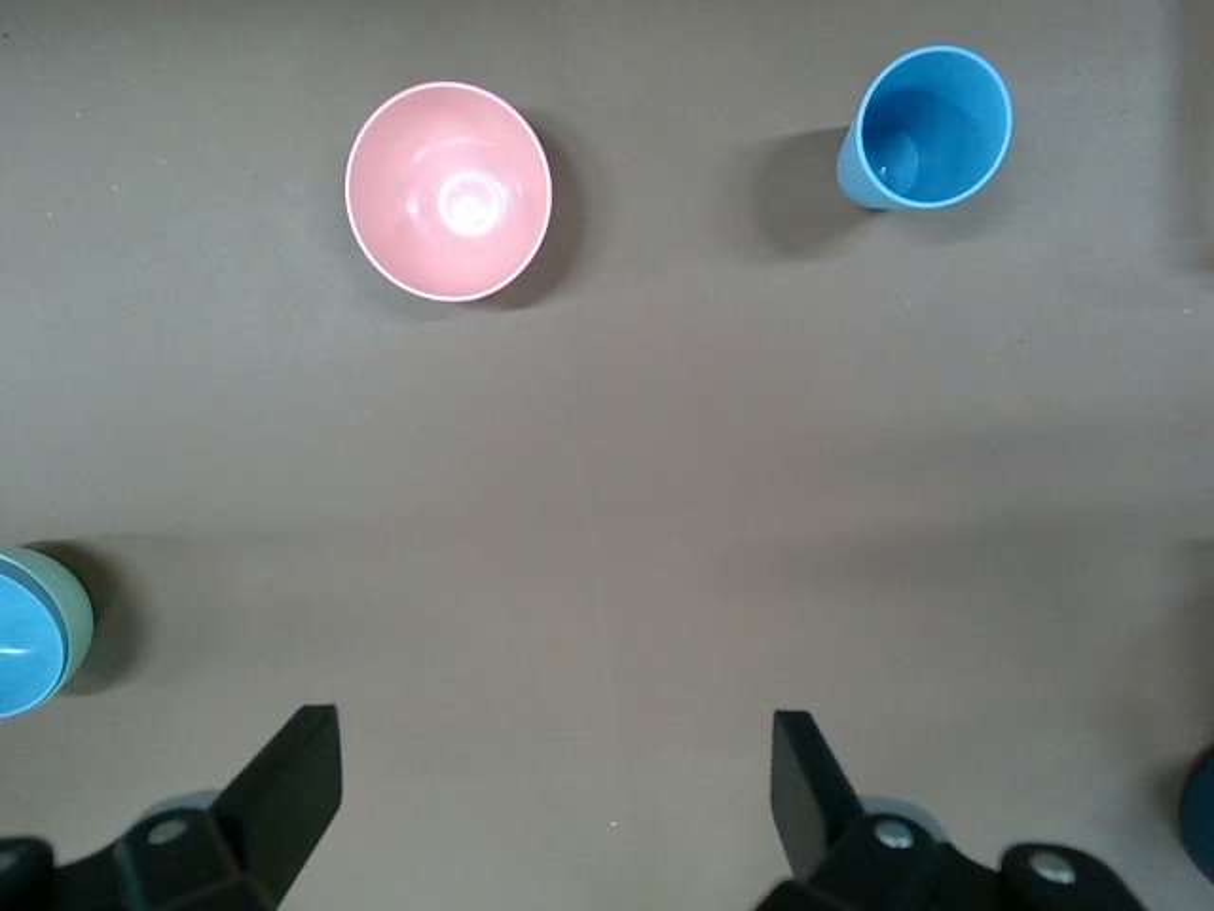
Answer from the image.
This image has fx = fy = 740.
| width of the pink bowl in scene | 13.5 cm |
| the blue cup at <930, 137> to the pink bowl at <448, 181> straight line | 32.3 cm |
